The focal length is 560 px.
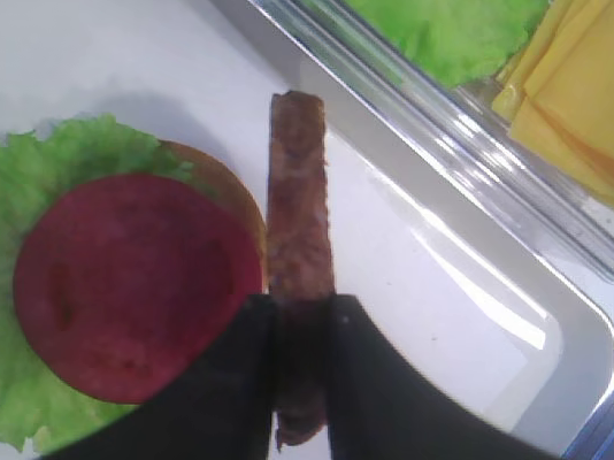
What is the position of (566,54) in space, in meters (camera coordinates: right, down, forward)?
(0.104, -0.070, 0.226)

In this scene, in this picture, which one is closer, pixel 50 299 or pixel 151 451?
pixel 151 451

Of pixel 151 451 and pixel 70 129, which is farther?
pixel 70 129

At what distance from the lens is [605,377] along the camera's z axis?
0.845 feet

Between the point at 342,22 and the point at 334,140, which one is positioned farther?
the point at 334,140

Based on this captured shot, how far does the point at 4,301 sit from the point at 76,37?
0.338ft

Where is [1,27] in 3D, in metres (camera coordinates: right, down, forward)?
(-0.115, -0.077, 0.212)

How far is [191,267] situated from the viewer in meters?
0.206

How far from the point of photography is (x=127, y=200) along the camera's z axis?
200 mm

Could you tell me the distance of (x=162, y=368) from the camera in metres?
0.206

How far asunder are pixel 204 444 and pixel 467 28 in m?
0.202

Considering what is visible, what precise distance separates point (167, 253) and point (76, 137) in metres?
0.054

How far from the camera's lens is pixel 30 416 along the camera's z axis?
204 mm

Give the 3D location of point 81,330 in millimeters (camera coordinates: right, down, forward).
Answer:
(-79, 35, 198)

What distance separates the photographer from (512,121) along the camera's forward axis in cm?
22.5

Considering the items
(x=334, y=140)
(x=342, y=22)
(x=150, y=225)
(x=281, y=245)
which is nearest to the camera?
(x=281, y=245)

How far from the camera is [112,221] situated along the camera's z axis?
7.83 inches

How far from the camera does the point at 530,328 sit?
0.890ft

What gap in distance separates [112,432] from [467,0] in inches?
8.17

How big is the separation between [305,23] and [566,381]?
206mm

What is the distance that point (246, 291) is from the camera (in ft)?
0.697

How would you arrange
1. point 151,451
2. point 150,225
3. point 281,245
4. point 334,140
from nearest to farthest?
point 151,451, point 281,245, point 150,225, point 334,140

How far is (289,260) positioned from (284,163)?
2.4 cm
